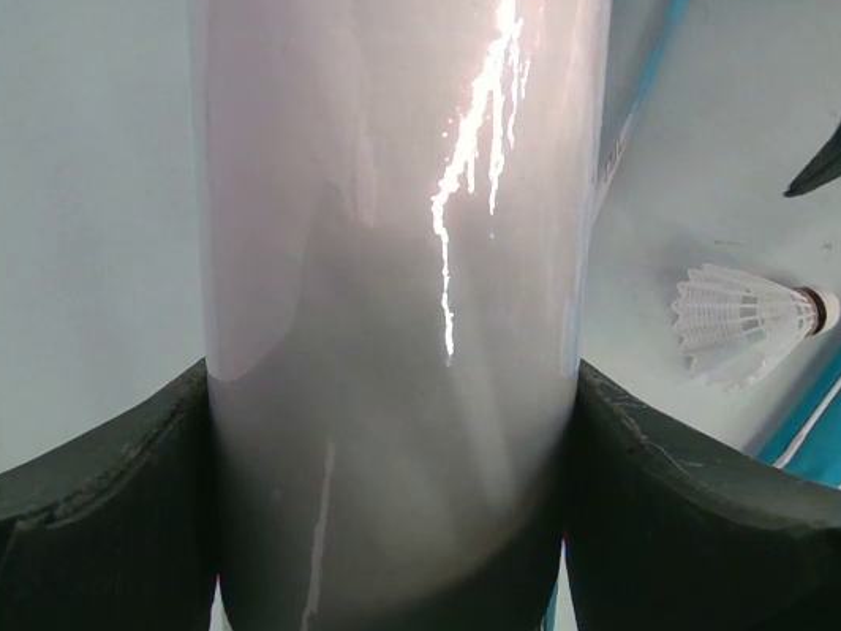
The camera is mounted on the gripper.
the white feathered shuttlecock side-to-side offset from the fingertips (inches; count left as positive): -7.2
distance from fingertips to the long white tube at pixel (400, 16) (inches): 3.4
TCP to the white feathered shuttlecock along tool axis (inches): 5.2
